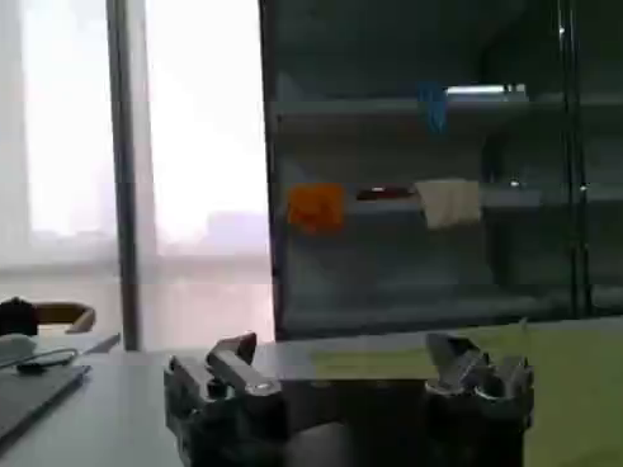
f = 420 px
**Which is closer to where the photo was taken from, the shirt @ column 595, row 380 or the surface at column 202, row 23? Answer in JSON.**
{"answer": "shirt @ column 595, row 380"}

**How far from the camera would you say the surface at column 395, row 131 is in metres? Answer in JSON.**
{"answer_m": 1.64}

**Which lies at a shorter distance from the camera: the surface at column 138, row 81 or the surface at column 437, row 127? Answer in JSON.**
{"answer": "surface at column 437, row 127"}

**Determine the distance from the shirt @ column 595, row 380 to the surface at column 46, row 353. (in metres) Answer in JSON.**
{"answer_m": 0.91}

